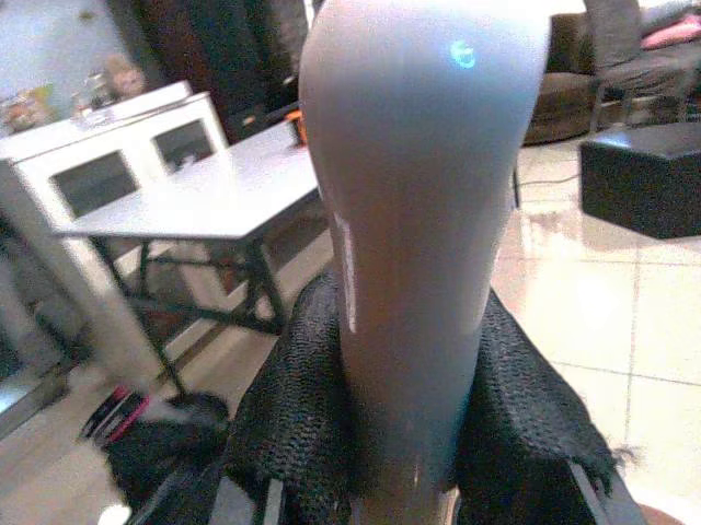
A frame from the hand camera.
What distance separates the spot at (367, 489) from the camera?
Looks like 2.7 inches.

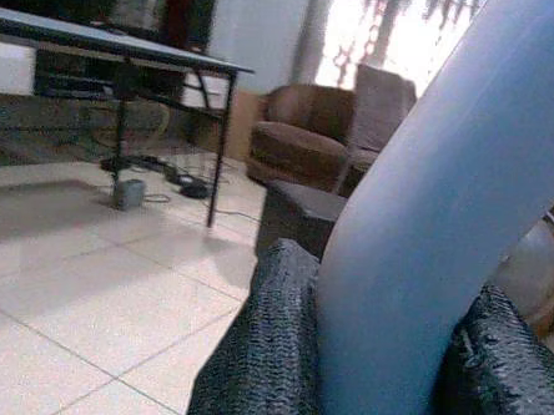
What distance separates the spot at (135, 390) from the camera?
Looks like 39.6 inches.

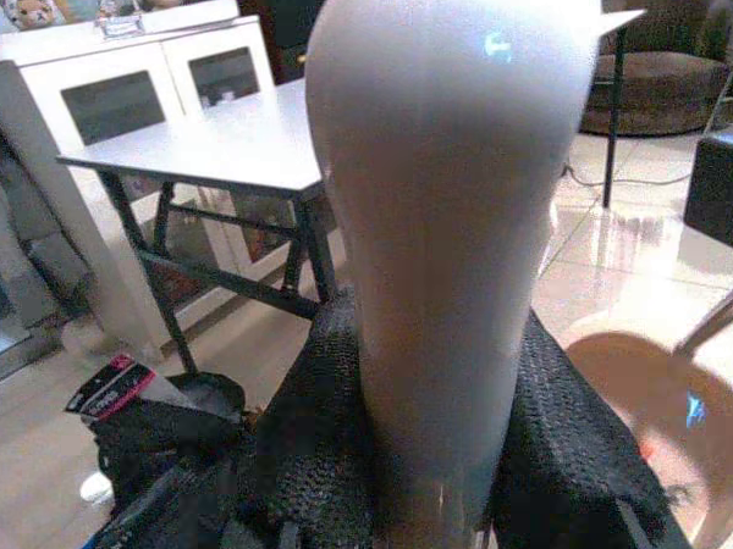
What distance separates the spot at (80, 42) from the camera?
Looks like 43.2 inches.

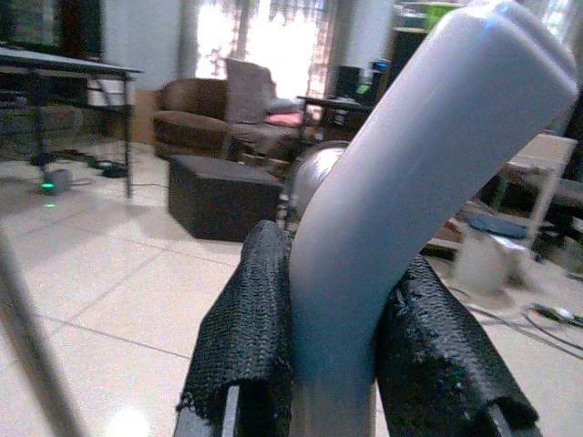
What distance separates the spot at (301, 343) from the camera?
Looks like 2.8 inches.

